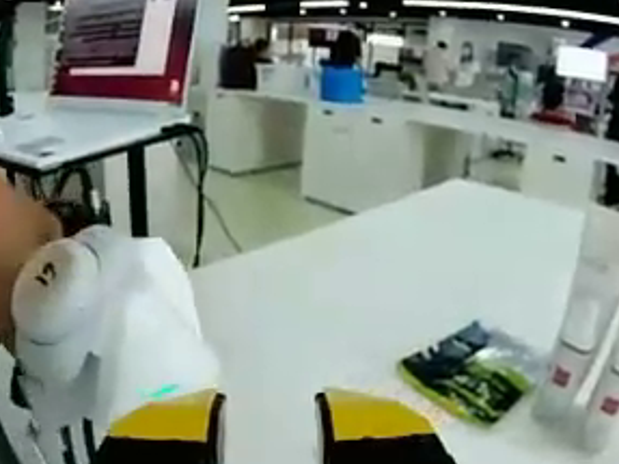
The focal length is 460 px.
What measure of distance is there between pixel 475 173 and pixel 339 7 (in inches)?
98.79

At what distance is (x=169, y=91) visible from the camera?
592 mm

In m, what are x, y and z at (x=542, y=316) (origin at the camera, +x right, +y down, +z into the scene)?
(0.301, 0.112, 0.529)

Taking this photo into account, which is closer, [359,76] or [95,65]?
[95,65]

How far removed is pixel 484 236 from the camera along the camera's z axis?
0.801 metres

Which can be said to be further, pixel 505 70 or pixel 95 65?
pixel 505 70

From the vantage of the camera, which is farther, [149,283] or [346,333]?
[346,333]

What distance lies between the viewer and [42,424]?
16.6 cm

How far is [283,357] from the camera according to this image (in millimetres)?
436

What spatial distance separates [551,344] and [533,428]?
15.8 centimetres

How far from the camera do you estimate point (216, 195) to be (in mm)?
3414

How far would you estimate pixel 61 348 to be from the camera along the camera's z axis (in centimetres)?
12.9

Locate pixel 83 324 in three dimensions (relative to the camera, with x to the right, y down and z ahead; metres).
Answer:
(-0.071, 0.031, 0.130)

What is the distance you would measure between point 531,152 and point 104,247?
8.034 feet

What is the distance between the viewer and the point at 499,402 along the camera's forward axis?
14.70 inches

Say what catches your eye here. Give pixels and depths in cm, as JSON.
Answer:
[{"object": "green packet", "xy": [473, 370], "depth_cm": 42.0}, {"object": "white tube", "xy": [587, 311], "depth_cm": 31.7}]

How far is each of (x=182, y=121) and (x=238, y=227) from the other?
2279 millimetres

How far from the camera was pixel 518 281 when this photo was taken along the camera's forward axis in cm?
62.3
